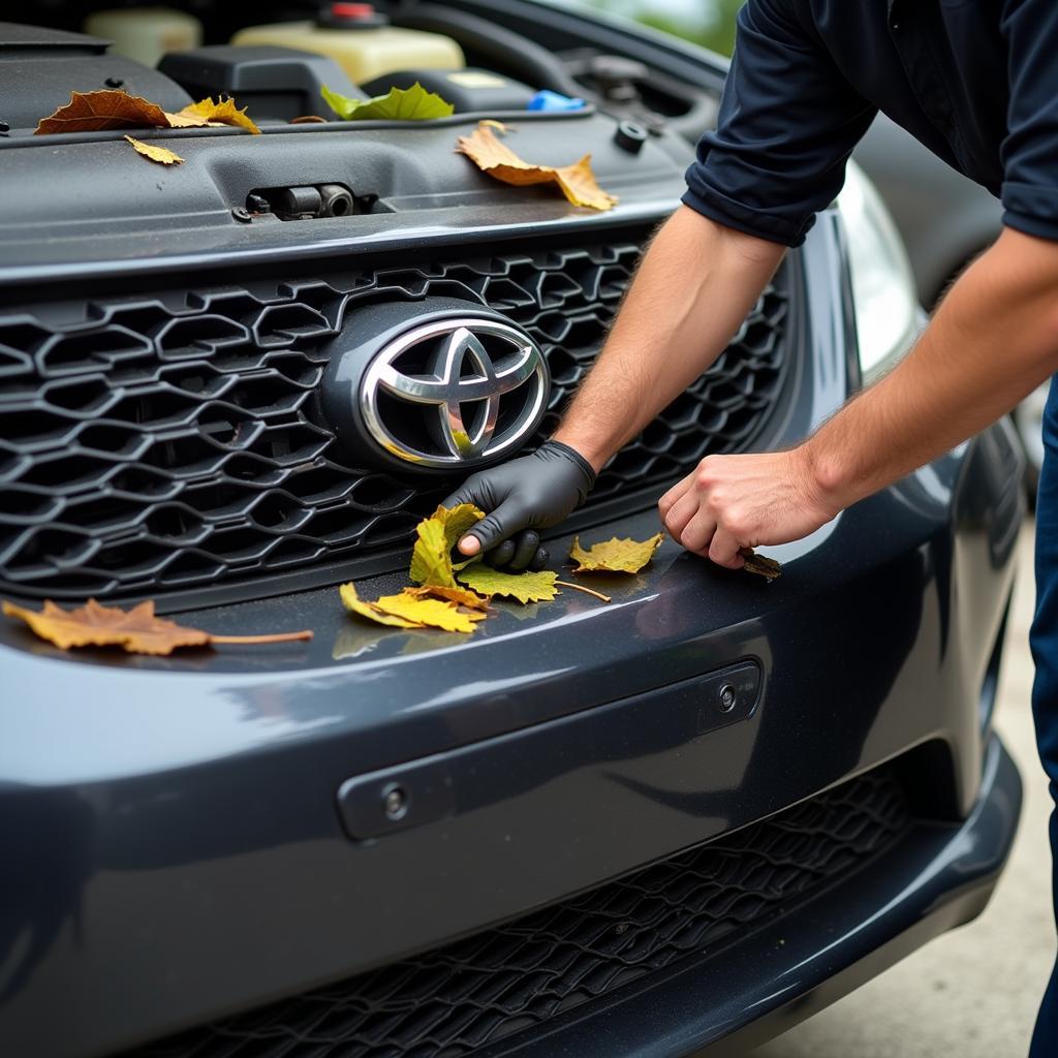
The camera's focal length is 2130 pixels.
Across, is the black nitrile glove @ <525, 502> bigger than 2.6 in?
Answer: yes
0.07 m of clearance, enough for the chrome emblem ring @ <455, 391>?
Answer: no
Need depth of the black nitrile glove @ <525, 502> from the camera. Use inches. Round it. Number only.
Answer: 66
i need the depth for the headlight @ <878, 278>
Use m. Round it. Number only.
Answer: 2.09
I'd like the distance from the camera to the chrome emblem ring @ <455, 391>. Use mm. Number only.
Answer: 1635
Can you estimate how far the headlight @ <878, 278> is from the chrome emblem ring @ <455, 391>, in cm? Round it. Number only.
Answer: 62
